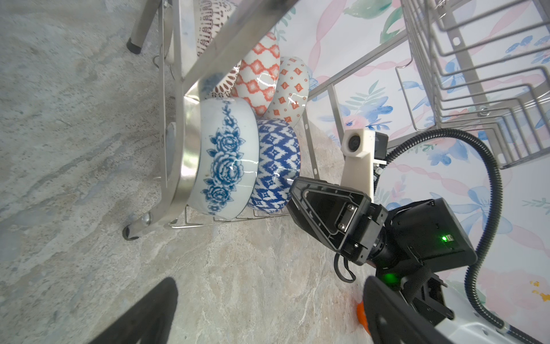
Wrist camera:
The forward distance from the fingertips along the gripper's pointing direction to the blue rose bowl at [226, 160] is 3.1 in.
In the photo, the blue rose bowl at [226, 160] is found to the left of the gripper.
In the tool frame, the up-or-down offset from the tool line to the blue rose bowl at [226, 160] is 1.2 in up.
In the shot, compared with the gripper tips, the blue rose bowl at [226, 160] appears higher.
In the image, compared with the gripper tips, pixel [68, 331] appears lower.
